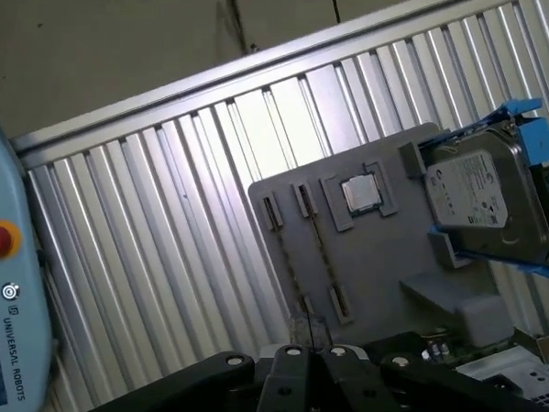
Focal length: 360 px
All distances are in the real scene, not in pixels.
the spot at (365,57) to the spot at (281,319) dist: 28.6 centimetres.
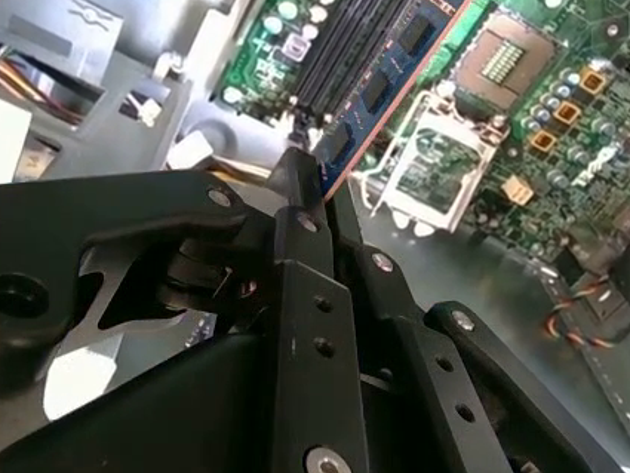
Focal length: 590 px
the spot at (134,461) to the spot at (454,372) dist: 5.0 centimetres.
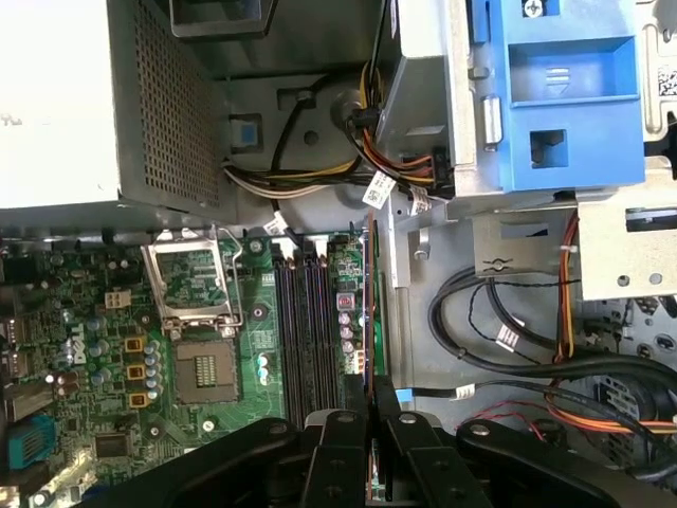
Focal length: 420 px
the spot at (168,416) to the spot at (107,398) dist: 4.3 centimetres.
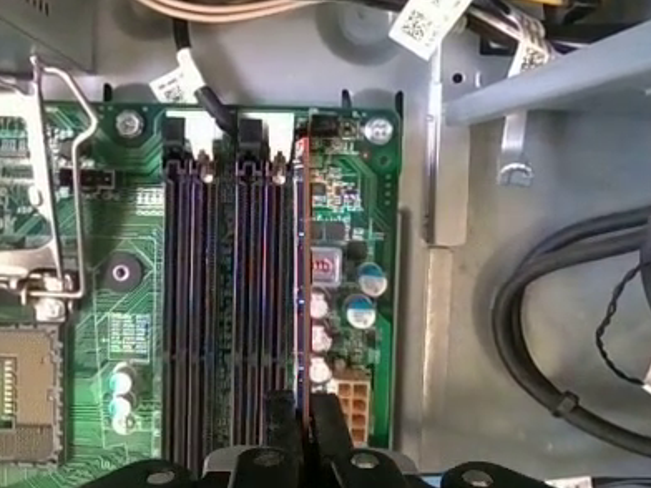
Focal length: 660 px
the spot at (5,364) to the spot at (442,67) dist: 15.7 centimetres.
